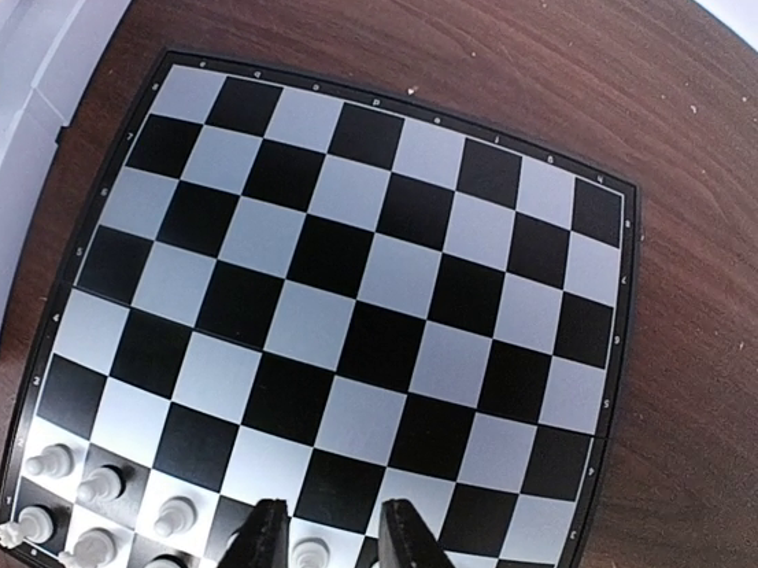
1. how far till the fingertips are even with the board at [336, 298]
Approximately 115 millimetres.
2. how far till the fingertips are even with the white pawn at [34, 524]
Approximately 38 millimetres.
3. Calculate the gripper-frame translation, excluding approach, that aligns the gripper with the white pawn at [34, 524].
Left: 133 millimetres, then down: 81 millimetres.
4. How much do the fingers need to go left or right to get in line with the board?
Right: 2 millimetres.
